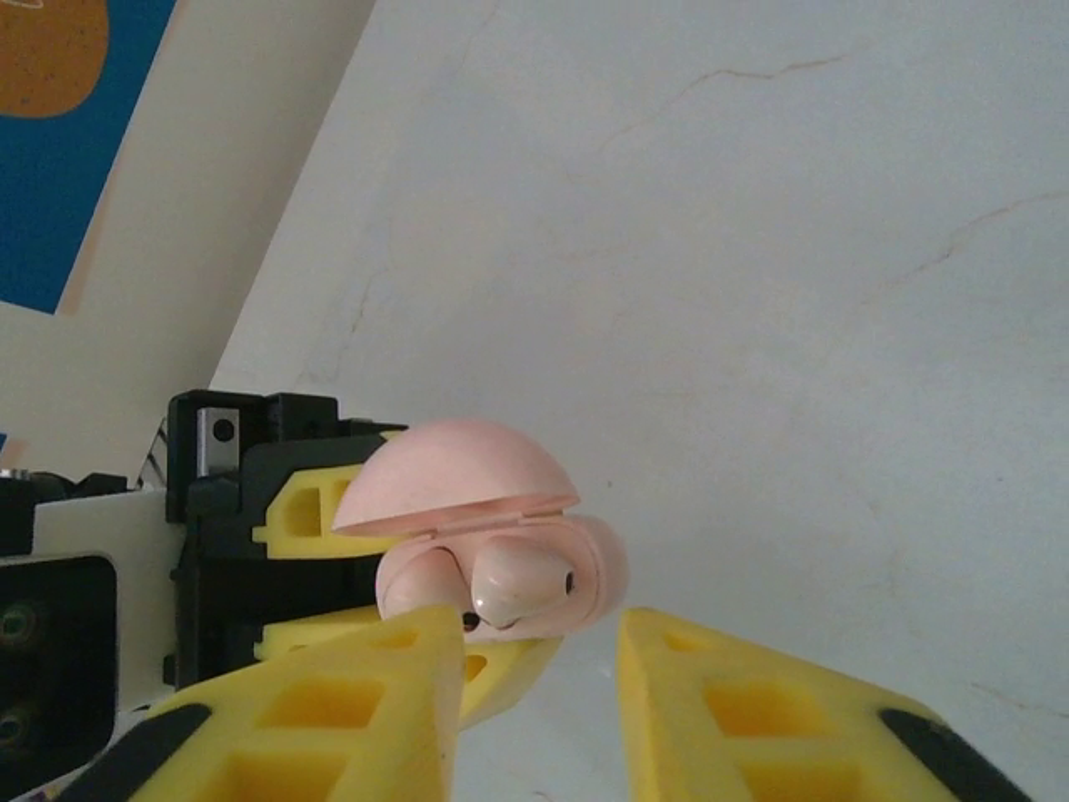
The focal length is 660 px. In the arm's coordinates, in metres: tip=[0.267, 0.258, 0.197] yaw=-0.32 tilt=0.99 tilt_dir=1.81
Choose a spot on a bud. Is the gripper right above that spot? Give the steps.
Bud: pixel (526, 585)
Going straight down, the gripper lands at: (868, 624)
Offset right in the picture: about -0.006 m
Offset up in the picture: about 0.008 m
Picture right, in the arm's axes = (cos(yaw), sin(yaw)) = (cos(-0.32), sin(-0.32)) = (0.949, -0.315)
Picture up, in the arm's axes = (-sin(yaw), cos(yaw)) = (0.315, 0.949)
Move = offset right * picture right + offset up * picture up = -0.006 * (0.949, -0.315) + 0.008 * (0.315, 0.949) = (-0.003, 0.009) m
Goal = tip + move = (0.267, 0.258) + (-0.003, 0.009) = (0.264, 0.267) m
Distance to move = sqrt((-0.003)^2 + 0.009^2) = 0.009 m
Lined up (within 0.02 m)? 0.009 < 0.02, so yes
